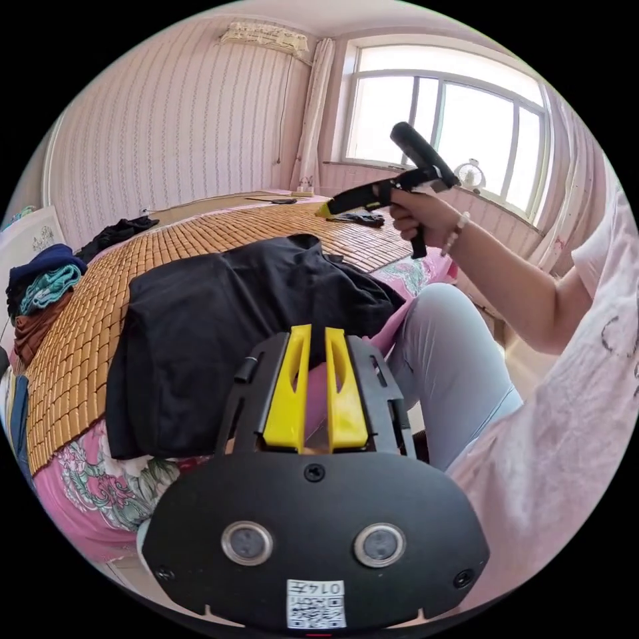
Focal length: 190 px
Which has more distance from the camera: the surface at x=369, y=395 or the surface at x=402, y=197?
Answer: the surface at x=402, y=197
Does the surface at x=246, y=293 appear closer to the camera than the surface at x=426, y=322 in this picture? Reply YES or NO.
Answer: YES
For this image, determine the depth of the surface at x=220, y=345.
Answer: about 0.211 m
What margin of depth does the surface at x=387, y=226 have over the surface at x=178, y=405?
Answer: about 0.648 m
